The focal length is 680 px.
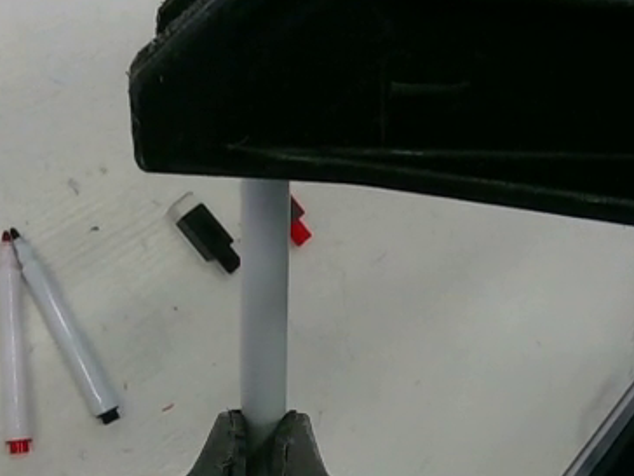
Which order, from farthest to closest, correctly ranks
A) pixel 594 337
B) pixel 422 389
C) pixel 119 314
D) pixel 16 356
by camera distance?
pixel 594 337 > pixel 422 389 > pixel 119 314 > pixel 16 356

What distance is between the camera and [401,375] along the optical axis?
340mm

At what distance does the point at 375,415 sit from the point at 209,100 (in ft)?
0.866

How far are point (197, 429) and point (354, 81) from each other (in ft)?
0.759

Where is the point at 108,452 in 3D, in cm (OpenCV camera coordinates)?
(-8.5, 8.7, 26.7)

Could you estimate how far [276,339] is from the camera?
133mm

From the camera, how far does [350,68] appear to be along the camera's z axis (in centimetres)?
8.5

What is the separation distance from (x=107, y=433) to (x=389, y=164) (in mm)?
224

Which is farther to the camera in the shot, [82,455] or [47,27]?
[47,27]

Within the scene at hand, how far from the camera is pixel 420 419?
337 millimetres

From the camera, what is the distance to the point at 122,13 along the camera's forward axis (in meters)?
0.332

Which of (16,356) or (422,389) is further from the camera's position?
(422,389)

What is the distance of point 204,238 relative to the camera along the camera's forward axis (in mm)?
304

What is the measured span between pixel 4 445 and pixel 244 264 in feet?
0.582

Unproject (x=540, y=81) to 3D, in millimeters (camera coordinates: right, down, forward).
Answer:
(26, -18, 81)

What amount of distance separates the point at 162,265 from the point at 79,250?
0.118 ft

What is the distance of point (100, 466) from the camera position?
10.39 inches

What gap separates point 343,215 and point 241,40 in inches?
10.59

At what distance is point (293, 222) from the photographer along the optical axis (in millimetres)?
330

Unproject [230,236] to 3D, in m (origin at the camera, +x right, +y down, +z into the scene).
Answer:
(-0.039, 0.000, 0.310)

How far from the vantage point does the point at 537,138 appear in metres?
0.084

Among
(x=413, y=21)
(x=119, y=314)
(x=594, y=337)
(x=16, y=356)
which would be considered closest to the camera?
(x=413, y=21)

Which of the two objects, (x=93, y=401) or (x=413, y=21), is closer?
(x=413, y=21)
